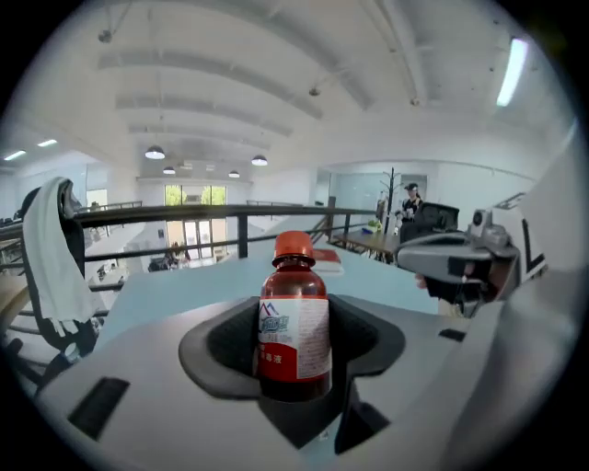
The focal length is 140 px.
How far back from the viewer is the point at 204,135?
3.765 meters

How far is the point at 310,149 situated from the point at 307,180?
1101 mm

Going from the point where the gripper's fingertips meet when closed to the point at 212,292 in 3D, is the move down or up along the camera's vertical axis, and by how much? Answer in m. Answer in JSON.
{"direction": "down", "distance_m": 0.160}

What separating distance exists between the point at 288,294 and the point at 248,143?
6.214 meters

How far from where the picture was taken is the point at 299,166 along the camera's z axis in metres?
4.801

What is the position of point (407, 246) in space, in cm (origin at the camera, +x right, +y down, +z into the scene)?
(13.0, 1.6, 13.3)

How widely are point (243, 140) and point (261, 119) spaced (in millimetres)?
1286

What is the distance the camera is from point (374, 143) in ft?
9.456

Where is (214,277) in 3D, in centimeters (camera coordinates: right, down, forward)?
(-32.7, 18.8, 51.8)

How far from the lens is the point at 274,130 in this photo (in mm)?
4220

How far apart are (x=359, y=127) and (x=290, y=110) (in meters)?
2.046

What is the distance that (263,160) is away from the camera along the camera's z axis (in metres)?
4.290

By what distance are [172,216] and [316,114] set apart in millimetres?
4654

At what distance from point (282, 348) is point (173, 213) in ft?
2.595

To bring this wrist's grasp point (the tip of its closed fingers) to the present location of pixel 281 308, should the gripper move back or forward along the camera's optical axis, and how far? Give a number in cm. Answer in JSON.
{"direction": "back", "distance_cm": 2.0}

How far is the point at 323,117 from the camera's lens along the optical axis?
358.3 cm

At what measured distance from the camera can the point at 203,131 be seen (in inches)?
145.94

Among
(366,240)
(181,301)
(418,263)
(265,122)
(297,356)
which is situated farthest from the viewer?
(265,122)

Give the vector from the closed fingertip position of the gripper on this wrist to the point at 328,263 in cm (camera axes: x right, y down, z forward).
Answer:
(15.0, 9.0, 50.4)

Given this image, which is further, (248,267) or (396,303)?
(248,267)

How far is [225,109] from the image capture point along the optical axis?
301.4cm

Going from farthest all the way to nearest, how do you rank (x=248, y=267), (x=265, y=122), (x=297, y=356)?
(x=265, y=122)
(x=248, y=267)
(x=297, y=356)

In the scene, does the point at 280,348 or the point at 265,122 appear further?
the point at 265,122

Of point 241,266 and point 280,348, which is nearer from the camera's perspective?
point 280,348

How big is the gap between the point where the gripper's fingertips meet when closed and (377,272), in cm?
67.4

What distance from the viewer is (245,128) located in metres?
3.984

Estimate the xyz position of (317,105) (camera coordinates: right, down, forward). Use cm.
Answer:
(65.1, -352.5, 301.0)
